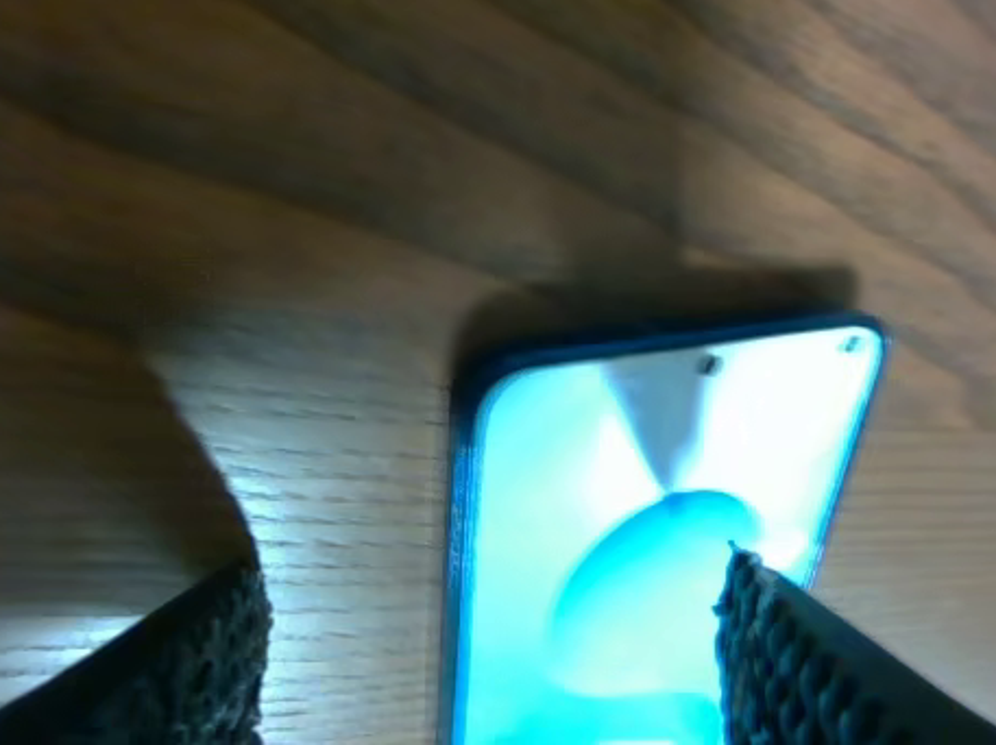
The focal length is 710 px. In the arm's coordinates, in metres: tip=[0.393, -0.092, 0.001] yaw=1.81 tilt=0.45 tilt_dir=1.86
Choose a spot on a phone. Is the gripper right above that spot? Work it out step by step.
Phone: pixel (652, 449)
Where the gripper would land: (472, 571)
Error right in the picture: about 0.027 m
Error up in the picture: about 0.015 m
Picture right, in the arm's axes = (cos(yaw), sin(yaw)) = (cos(1.81), sin(1.81)) = (-0.237, 0.972)
Picture up, in the arm's axes = (-sin(yaw), cos(yaw)) = (-0.972, -0.237)
Move = error right * picture right + error up * picture up = 0.027 * (-0.237, 0.972) + 0.015 * (-0.972, -0.237) = (-0.021, 0.023) m
Target = tip + move = (0.393, -0.092) + (-0.021, 0.023) = (0.372, -0.069) m
Length of the move = sqrt((-0.021)^2 + 0.023^2) = 0.031 m
Lined up (within 0.02 m)? 0.031 >= 0.02, so no
